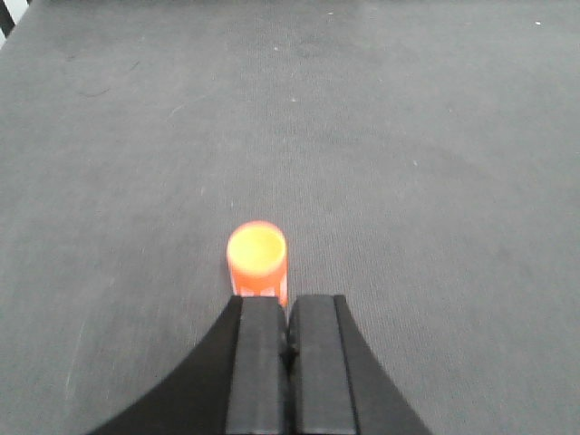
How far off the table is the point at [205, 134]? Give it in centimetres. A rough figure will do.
0
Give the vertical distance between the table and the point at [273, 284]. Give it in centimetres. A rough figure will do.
5
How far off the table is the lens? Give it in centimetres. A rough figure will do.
36
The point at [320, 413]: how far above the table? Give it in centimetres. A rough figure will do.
27
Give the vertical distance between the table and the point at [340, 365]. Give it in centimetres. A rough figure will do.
26
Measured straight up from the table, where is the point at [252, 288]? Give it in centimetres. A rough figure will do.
5
